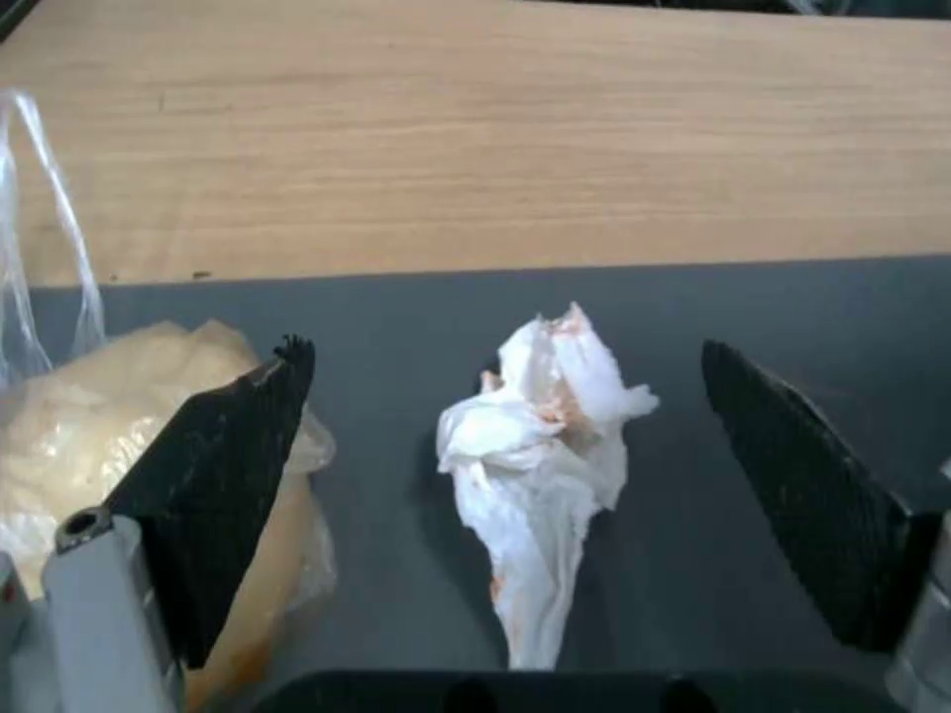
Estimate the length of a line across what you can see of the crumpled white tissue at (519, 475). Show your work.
Physical size ≈ 5.4 cm
Edges: (436, 443), (603, 509)
Apparent size = √((603 - 436)² + (509 - 443)²) = 180 px
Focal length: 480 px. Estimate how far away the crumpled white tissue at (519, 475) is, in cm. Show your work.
Distance from the camera = focal length · physical size / apparent size = 480 · 5.4 / 180 = 14.4 cm
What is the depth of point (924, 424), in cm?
20.4
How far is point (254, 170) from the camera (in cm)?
24.9
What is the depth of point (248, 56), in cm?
30.9
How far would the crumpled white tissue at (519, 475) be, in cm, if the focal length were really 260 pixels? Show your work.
Distance from the camera = focal length · physical size / apparent size = 260 · 5.4 / 180 = 7.8 cm
